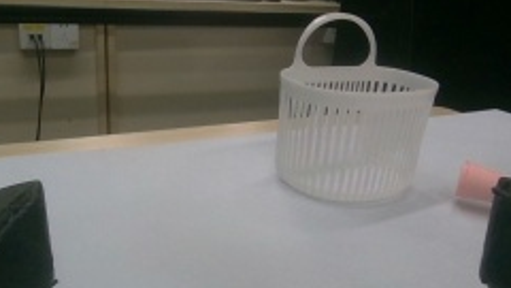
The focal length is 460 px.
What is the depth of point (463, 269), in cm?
30.3
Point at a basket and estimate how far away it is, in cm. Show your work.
Pixel: (348, 131)
Edges: (280, 91), (425, 131)
Size in the image = sqrt((425 - 280)^2 + (131 - 91)^2) = 150 px
Actual size: about 12.4 cm
Depth = focal length * actual size / size in the image = 460 * 12.4 / 150 = 38.0 cm
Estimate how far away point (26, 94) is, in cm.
140.7
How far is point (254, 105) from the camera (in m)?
1.776
